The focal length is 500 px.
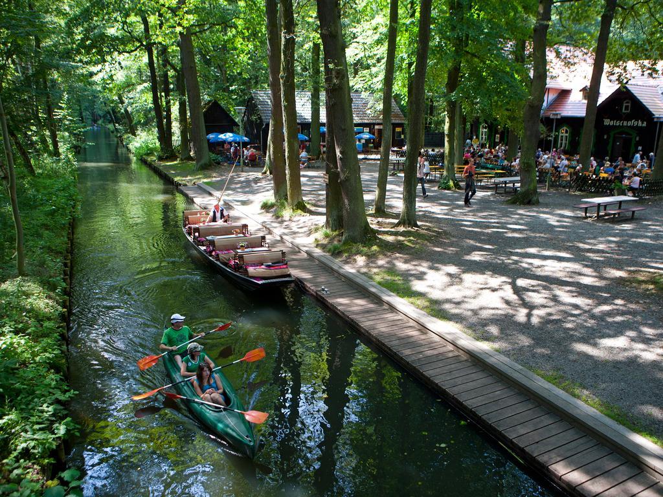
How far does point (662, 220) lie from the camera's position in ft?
56.1

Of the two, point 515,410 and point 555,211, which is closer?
point 515,410

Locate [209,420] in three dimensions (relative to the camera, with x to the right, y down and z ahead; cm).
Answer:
(-188, 265, 771)

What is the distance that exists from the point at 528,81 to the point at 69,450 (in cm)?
2365

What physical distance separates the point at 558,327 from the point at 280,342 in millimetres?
5616

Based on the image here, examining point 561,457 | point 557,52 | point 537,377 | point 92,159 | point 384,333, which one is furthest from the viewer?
point 92,159

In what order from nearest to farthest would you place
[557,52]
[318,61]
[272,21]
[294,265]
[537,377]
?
[537,377] < [294,265] < [272,21] < [557,52] < [318,61]

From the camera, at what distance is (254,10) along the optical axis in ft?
82.7

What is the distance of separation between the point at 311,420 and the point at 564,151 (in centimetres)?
3468

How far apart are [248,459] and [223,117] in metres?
39.6

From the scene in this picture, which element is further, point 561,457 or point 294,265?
point 294,265

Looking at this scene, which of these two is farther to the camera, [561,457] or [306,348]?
[306,348]

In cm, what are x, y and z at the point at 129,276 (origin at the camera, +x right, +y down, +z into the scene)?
(-590, 82, 1459)

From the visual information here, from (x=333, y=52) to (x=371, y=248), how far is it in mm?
5458

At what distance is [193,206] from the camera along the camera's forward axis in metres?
24.4

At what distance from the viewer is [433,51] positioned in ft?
65.0

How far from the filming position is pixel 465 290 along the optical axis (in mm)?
11547

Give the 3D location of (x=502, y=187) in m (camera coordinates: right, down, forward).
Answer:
(8.58, -3.03, 25.06)

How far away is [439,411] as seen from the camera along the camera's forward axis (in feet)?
27.0

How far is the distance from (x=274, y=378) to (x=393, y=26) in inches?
428

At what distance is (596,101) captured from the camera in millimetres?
22625

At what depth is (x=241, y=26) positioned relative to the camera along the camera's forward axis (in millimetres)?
27328

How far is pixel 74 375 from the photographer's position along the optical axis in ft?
31.2
